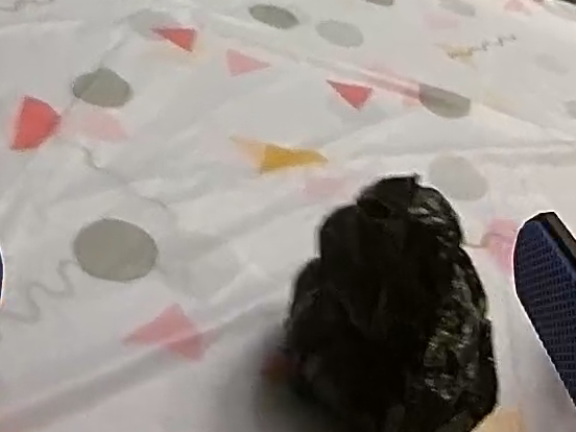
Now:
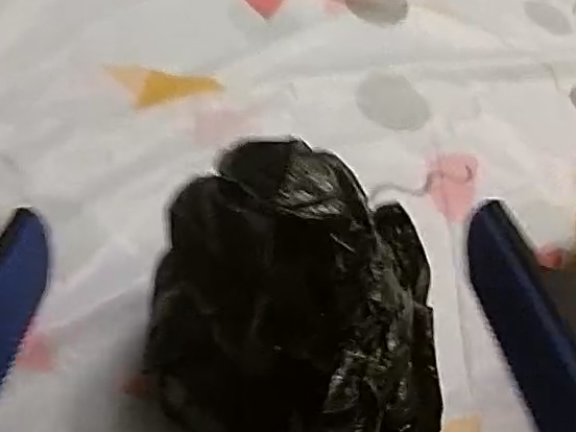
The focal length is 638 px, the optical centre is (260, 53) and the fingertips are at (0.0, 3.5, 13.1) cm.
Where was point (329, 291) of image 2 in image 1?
[432, 279]
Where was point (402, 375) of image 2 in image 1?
[471, 358]
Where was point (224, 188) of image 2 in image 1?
[367, 206]
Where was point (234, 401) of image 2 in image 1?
[361, 365]
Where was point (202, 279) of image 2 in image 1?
[341, 278]
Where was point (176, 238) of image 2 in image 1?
[324, 248]
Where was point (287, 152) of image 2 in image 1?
[411, 184]
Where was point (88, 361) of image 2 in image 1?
[229, 353]
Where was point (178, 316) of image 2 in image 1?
[318, 309]
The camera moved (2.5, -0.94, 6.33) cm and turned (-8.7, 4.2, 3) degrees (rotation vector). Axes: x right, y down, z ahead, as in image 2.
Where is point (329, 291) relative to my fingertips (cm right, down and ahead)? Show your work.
In image 1: (432, 279)
Lens distortion: large, but it has little effect on this depth
With the camera's turn undone = (432, 279) rotated by (8.7, -4.2, -3) degrees = (385, 164)
Disparity in y = 164 - 291 = -127 px
Pixels from centre = 164 - 53 = 111 px
Depth = (focal length · move down - pixels from centre · move ahead) / disparity = (638 · (-0.94) - 111 · 6.33) / (-127) = (-599.72 - 702.63) / (-127) = -1302.35 / (-127) = 10.3 cm
Right of the camera ≈ 1.2 cm
Down from the camera ≈ 4.0 cm
From the fingertips = (right, down, depth) - fingertips = (1.2, 4.0, 10.3) - (0.0, 3.5, 13.1) = (1.2, 0.5, -2.8) cm
Between the fingers? maybe
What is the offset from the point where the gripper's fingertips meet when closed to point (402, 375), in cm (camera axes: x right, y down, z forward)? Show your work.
In image 1: (471, 358)
Lens distortion: large, but it has little effect on this depth
With the camera's turn undone = (471, 358) rotated by (8.7, -4.2, -3) degrees = (422, 232)
Disparity in y = 232 - 375 = -143 px
Pixels from centre = 232 - 53 = 179 px
Depth = (focal length · move down - pixels from centre · move ahead) / disparity = (638 · (-0.94) - 179 · 6.33) / (-143) = (-599.72 - 1133.07) / (-143) = -1732.79 / (-143) = 12.1 cm
Right of the camera ≈ 3.0 cm
Down from the camera ≈ 6.9 cm
From the fingertips = (right, down, depth) - fingertips = (3.0, 6.9, 12.1) - (0.0, 3.5, 13.1) = (3.0, 3.4, -1.0) cm
Between the fingers? no
